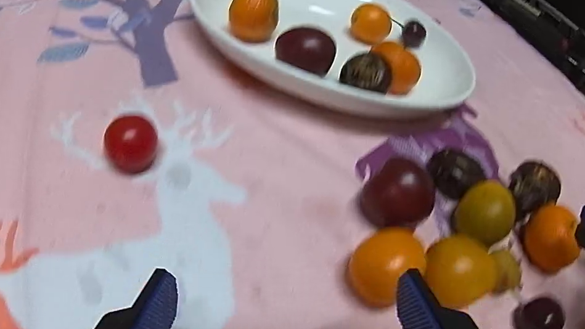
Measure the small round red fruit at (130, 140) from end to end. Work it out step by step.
Physical size ≈ 3.1 cm
Opposite edges: (130, 114), (130, 175)
Size in the image = 175 - 114 = 61 px
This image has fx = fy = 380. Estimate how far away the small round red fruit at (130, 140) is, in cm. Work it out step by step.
Distance from the camera = focal length * physical size / size in the image = 380 * 3.1 / 61 = 19.3 cm
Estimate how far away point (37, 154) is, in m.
0.18
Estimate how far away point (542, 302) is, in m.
0.17
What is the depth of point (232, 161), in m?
0.21
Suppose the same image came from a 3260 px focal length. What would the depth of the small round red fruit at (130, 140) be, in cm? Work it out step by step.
Distance from the camera = focal length * physical size / size in the image = 3260 * 3.1 / 61 = 165.7 cm
